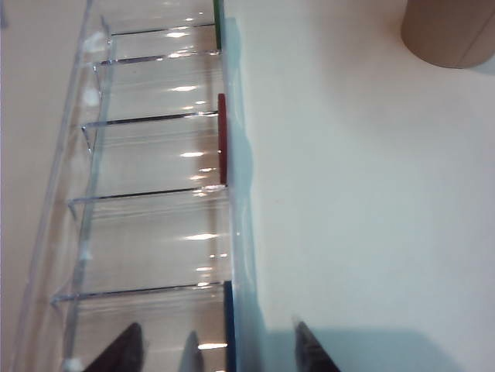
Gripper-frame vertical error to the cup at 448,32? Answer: The up/down move of the end effector in its own frame that lines it up with the cup at 448,32 is 5 cm up.
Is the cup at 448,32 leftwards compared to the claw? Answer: No.
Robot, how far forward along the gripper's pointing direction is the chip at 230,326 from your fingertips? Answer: Only counting the approach direction, the chip at 230,326 is forward of the fingertip plane by 3 cm.
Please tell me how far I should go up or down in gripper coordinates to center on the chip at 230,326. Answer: The up/down offset of the chip at 230,326 from the tool axis, in the tool frame, is 4 cm down.
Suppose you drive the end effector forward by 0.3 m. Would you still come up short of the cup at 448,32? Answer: No.
